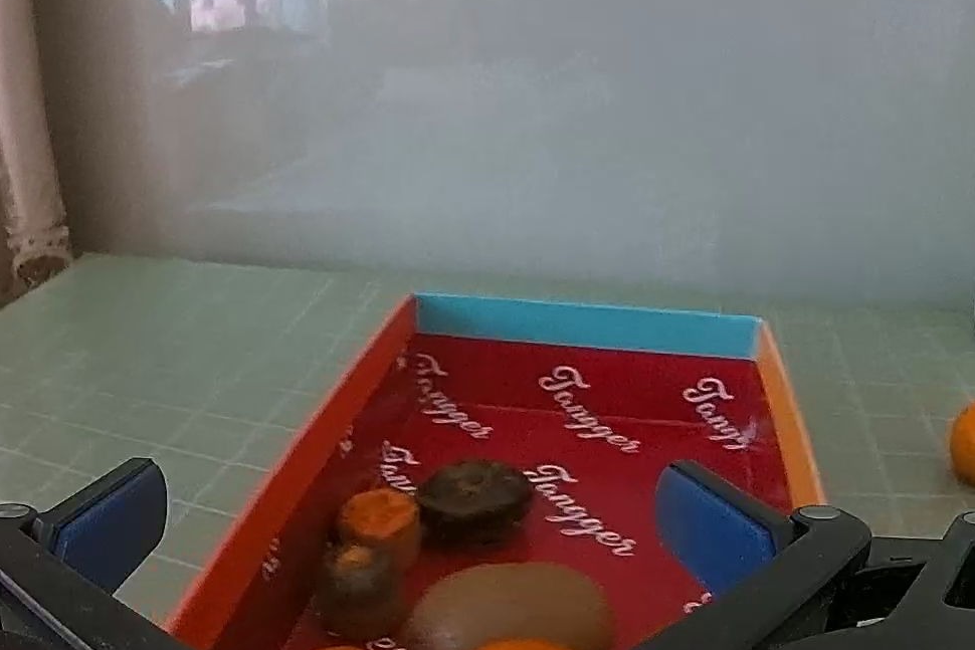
Question: If objects are stored in an array ordered by image column, with index 0 at the left, which gets index 0: the dark round fruit seen at <474, 496> or the red box lid?
Answer: the dark round fruit

Question: Suppose the red box lid is moved to where the dark round fruit seen at <474, 496> now sits. Which way does it go in the image, left or right?
Answer: left

Question: Taking the top-left corner as the origin, which would have the maximum y pixel coordinate, the red box lid or the kiwi?
Answer: the kiwi

Question: Which side of the photo, top or bottom, should a crop start from so that the red box lid disappears before the kiwi?
Answer: top

